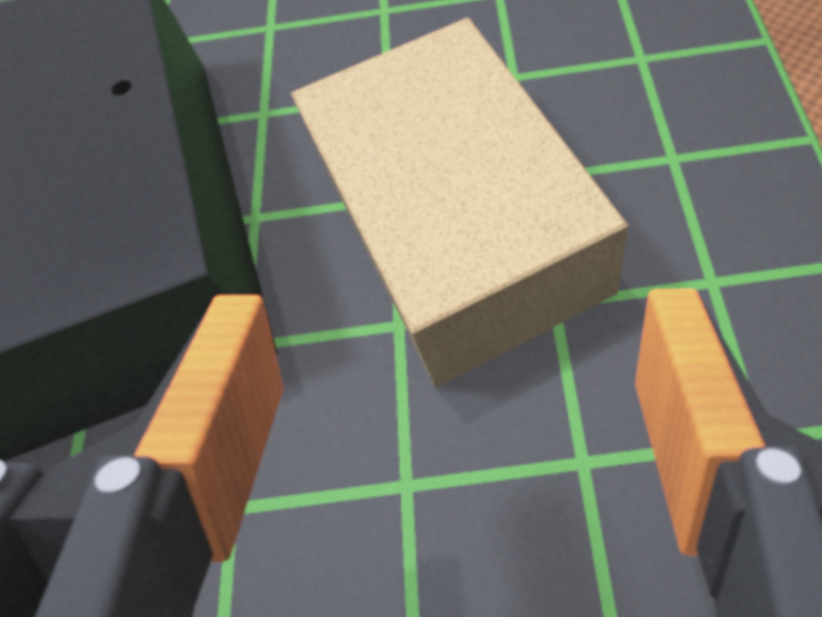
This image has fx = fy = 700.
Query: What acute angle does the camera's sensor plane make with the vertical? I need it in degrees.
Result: 62 degrees
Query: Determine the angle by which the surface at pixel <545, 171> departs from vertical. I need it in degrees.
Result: 90 degrees
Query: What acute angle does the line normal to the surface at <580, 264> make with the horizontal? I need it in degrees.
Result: 0 degrees
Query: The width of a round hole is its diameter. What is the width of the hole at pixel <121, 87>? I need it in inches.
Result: 0.2 inches
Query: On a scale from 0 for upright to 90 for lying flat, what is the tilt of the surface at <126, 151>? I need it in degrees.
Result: 90 degrees
